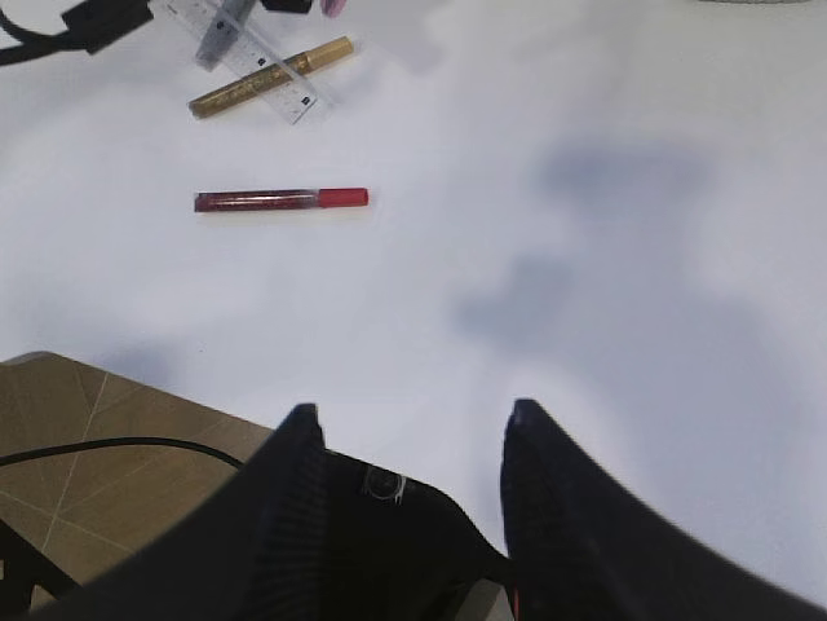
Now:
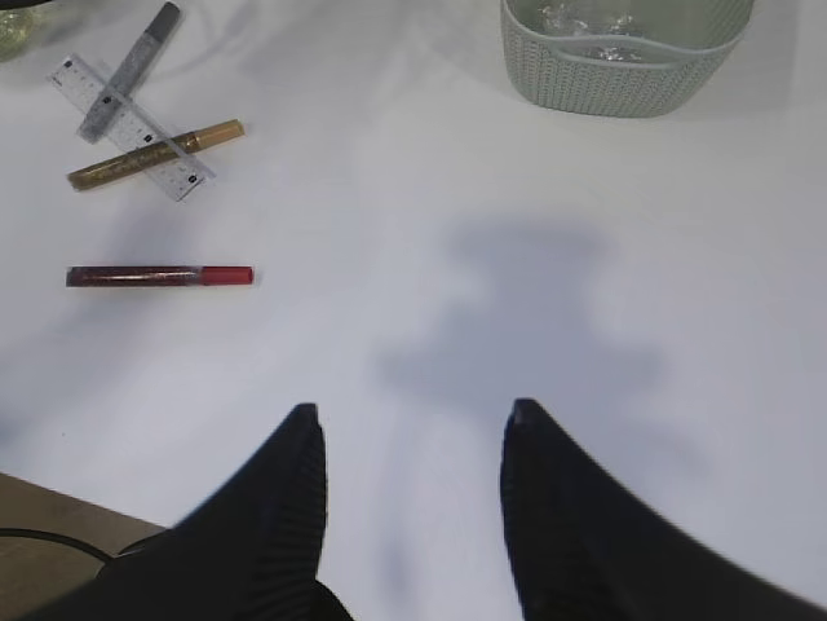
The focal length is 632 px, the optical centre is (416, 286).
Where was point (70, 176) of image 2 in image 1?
[190, 104]
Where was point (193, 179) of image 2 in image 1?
[306, 101]
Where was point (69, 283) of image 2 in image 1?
[196, 209]
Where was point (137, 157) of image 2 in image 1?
[252, 81]
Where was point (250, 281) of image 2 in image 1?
[365, 202]
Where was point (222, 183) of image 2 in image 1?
[335, 104]
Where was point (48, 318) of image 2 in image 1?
[180, 243]
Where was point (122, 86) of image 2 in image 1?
[233, 10]
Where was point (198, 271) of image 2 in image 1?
[315, 193]
